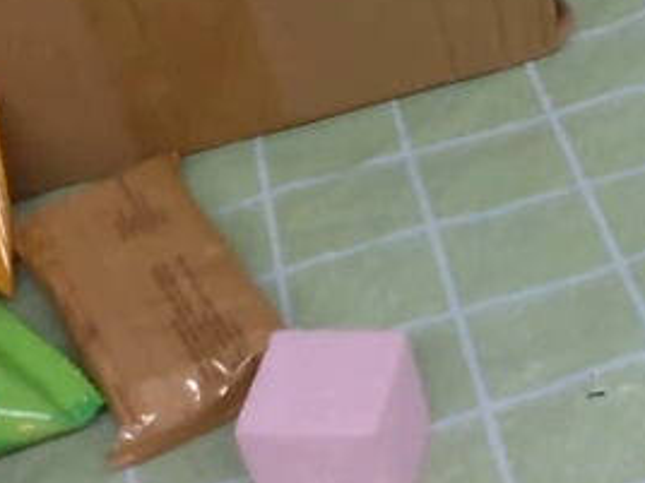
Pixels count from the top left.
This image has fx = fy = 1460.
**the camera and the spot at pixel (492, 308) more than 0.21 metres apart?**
Yes.

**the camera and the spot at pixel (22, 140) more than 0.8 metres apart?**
No.

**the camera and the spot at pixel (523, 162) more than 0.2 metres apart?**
Yes.

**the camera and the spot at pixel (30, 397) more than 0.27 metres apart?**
Yes.

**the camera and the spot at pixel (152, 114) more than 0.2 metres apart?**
Yes.

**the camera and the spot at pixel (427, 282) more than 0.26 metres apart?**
Yes.

